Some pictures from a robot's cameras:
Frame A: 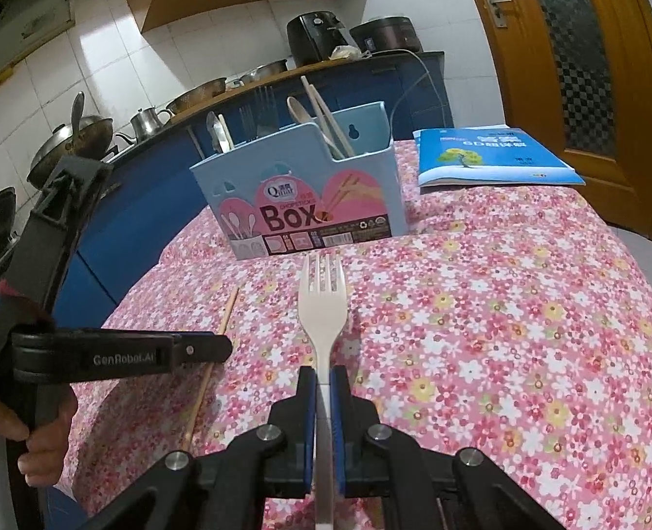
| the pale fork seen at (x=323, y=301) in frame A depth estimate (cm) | 14 |
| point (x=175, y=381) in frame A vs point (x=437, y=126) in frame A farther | point (x=437, y=126) in frame A |
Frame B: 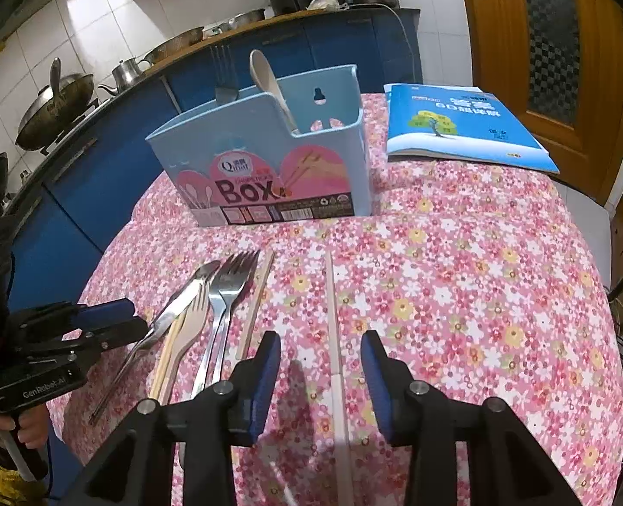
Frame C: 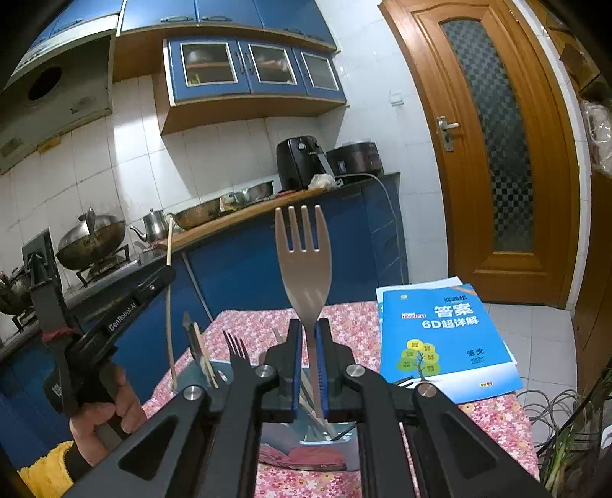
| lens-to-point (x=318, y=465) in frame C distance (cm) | 17 |
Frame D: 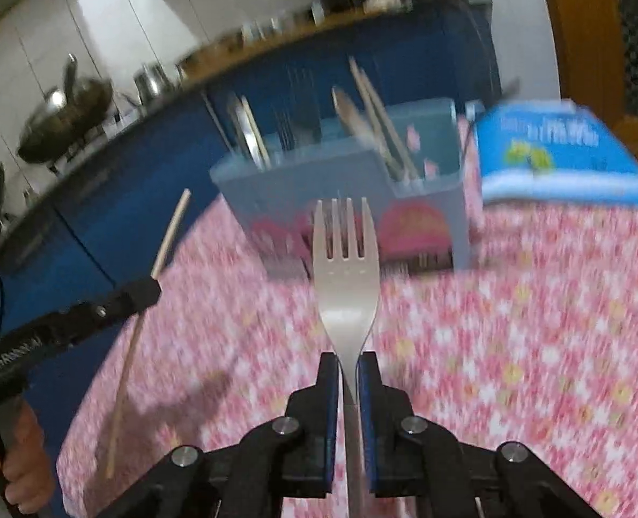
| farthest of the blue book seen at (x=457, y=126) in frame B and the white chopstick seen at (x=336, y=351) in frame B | blue book |
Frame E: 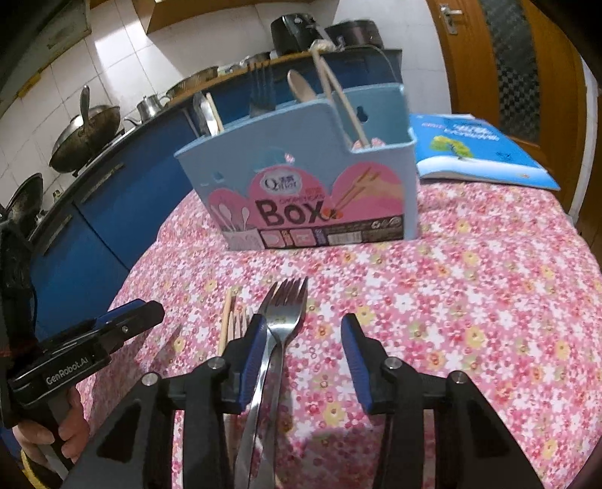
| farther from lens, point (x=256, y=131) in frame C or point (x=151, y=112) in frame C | point (x=256, y=131) in frame C |
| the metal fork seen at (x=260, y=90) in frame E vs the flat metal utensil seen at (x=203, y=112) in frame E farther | flat metal utensil |
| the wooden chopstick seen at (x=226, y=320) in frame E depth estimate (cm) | 16 |
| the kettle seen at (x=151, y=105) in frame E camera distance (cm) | 63 |
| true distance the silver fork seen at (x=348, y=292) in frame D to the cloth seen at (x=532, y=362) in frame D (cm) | 12 |
